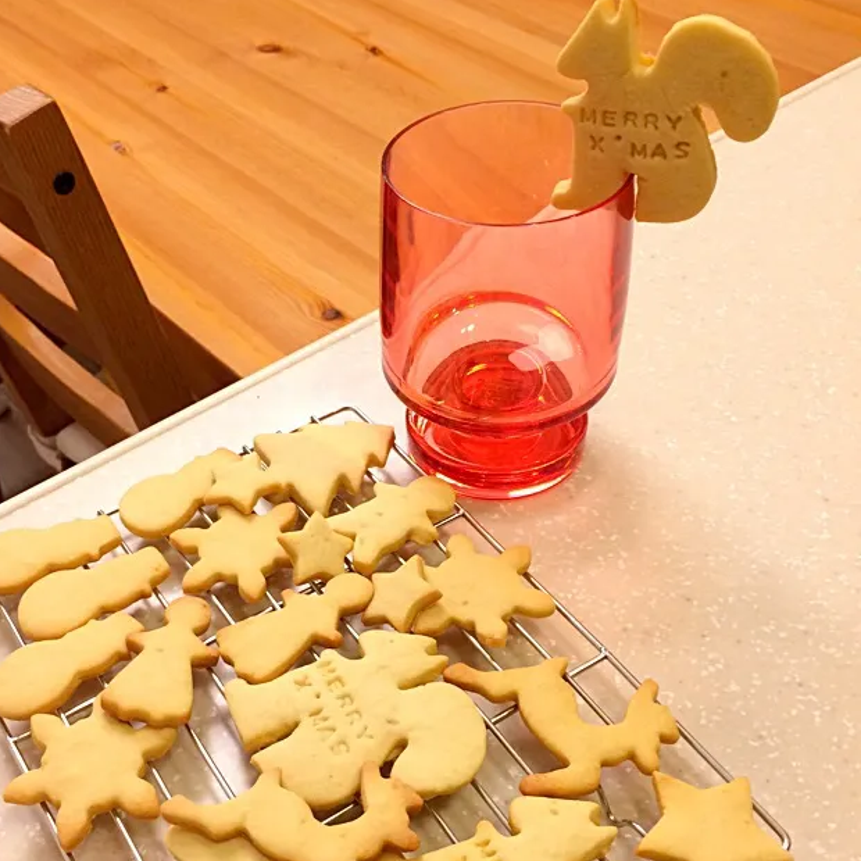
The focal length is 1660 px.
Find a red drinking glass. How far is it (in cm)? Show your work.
Position in the image: (496, 296)
Endpoints: (488, 102), (507, 496)
Span in the image = sqrt((507 - 488)^2 + (496 - 102)^2) = 394 px
Actual span ≈ 12.5 cm
Depth = focal length * actual span / span in the image = 1660 * 12.5 / 394 = 52.7 cm
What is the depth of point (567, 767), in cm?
44.2
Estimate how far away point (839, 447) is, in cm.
54.0
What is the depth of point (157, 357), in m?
0.66
